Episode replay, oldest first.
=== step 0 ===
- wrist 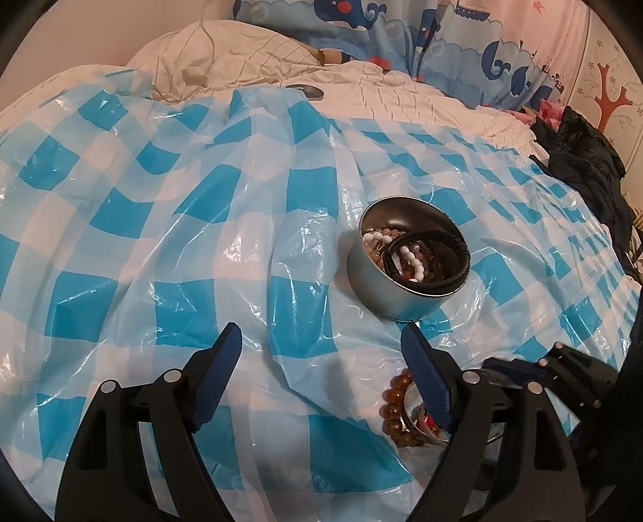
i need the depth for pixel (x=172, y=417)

approx. 5.2 cm

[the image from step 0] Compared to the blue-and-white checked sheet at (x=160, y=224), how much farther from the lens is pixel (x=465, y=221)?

approx. 7.4 cm

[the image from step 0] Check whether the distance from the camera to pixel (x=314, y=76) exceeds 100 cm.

no

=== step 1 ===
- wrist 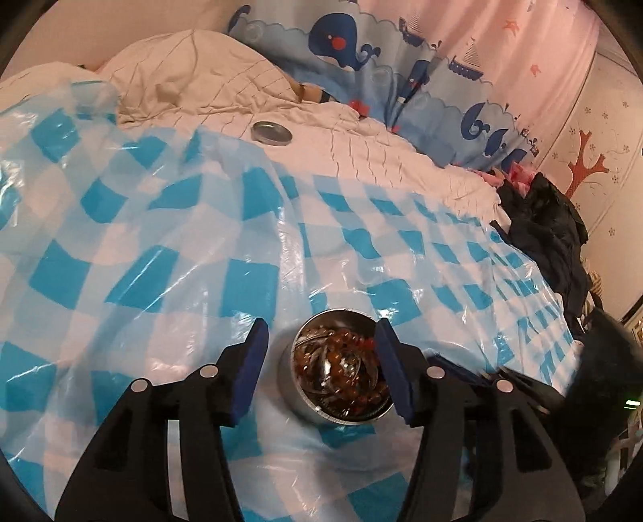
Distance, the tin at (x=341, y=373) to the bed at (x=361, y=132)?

approx. 78.8 cm

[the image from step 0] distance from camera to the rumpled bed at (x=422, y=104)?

approx. 58.6 cm

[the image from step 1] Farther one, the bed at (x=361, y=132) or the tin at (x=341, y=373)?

the bed

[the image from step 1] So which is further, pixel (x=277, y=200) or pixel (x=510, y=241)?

pixel (x=510, y=241)

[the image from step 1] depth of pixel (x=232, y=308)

approx. 18.0 cm

